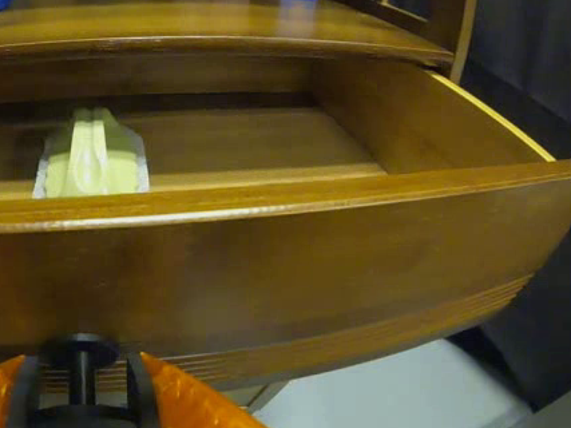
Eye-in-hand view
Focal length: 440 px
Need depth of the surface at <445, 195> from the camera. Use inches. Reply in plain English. Along the camera's viewing axis, the surface at <445, 195> is 5.5 in out.
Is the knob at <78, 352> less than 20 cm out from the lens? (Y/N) Y.
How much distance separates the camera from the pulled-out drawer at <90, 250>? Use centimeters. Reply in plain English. From where the picture was taken, the pulled-out drawer at <90, 250> is about 10.0 cm away.
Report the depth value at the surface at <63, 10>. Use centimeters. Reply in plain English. Along the camera's viewing axis, the surface at <63, 10> is 24.7 cm out.
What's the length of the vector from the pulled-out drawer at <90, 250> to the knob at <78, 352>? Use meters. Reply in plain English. The pulled-out drawer at <90, 250> and the knob at <78, 352> are 0.044 m apart.
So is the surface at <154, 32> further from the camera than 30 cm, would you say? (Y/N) N.
